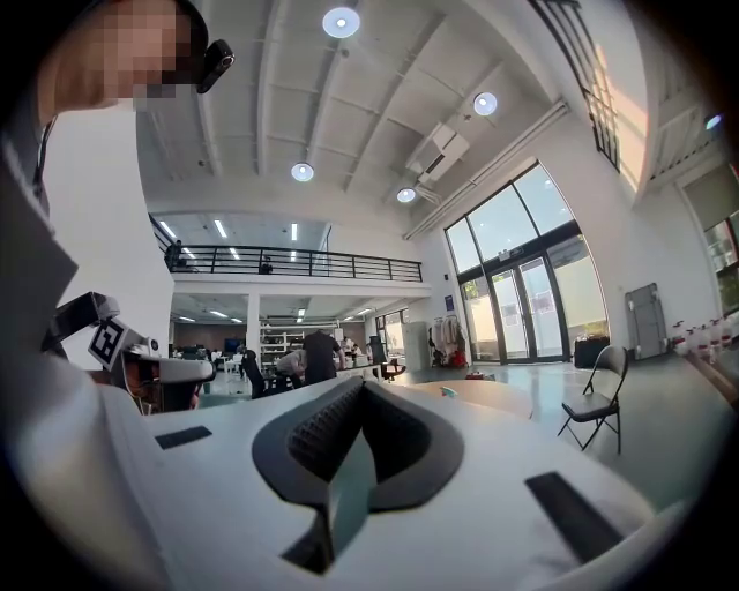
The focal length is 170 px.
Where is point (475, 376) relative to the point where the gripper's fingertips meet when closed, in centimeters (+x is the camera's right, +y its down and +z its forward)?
(153.6, 110.8, 199.1)

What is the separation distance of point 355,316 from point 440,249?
13.264ft

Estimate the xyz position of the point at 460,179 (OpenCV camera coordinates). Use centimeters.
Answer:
(256.6, -314.7, 394.9)

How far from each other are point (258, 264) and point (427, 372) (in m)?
5.19

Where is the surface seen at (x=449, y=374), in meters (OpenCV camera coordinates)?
(1.960, 1.887, 3.678)

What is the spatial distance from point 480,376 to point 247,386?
5.17 metres

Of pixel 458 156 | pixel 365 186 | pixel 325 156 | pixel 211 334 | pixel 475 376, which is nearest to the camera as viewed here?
pixel 475 376

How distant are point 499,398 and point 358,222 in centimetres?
536.6

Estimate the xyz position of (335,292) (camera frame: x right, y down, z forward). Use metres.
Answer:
(-0.748, -0.042, 4.195)

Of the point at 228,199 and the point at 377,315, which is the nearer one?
the point at 228,199

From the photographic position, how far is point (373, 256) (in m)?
5.08

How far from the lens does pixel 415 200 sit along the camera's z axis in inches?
217.89

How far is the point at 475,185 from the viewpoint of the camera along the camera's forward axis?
349.6cm

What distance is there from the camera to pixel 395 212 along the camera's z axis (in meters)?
5.76

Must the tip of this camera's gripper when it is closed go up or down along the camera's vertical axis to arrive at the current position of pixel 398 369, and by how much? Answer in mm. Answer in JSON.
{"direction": "down", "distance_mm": 1335}

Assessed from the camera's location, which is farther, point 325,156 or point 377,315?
point 377,315

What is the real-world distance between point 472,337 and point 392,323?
11.808ft

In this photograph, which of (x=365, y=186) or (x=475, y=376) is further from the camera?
(x=365, y=186)

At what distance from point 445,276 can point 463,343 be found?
196.1cm

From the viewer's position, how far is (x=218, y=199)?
360.5 centimetres

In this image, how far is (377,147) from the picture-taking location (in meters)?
3.72

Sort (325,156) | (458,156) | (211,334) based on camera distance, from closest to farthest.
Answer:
(458,156) < (325,156) < (211,334)

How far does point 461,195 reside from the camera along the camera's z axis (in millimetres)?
3887

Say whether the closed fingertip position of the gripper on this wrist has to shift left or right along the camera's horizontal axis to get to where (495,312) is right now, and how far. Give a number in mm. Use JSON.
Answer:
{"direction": "right", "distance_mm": 3151}

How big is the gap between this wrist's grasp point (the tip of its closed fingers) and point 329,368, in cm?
204.8

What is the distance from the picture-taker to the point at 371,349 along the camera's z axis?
283.3 cm

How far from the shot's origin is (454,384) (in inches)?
44.22
